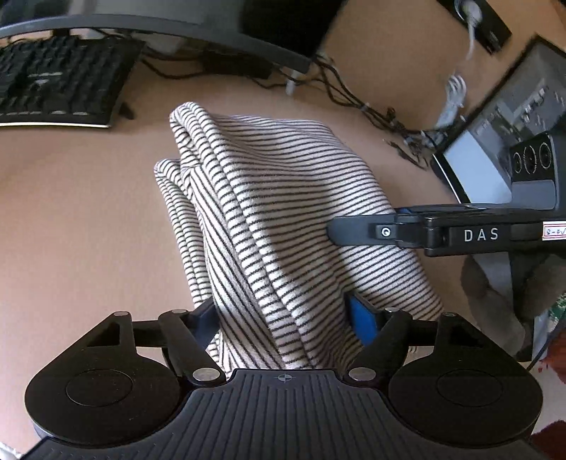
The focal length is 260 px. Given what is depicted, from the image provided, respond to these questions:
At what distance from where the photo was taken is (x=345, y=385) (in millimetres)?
57

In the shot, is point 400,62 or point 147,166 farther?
point 400,62

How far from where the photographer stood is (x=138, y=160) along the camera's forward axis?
201 millimetres

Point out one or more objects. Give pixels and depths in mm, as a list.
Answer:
- smooth matt wooden desk (71,229): 148 mm

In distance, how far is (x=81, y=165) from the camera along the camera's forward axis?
17.4 centimetres

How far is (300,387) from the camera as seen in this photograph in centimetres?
5.7

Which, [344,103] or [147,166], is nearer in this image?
[147,166]

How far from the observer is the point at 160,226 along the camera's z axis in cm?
18.1

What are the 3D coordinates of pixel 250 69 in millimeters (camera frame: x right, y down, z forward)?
(-46, -256, 349)

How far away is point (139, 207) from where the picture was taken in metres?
0.181

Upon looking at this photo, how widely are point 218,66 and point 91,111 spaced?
21.7 centimetres

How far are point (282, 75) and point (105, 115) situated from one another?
30.5 centimetres

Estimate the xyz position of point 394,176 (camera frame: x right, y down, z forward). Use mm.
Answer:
(169, -92, 367)

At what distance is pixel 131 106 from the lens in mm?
229

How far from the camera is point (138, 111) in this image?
23.1 centimetres

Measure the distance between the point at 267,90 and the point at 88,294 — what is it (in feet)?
1.145

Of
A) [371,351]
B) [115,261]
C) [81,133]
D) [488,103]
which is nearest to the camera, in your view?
[371,351]

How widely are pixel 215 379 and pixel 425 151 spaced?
55.7cm
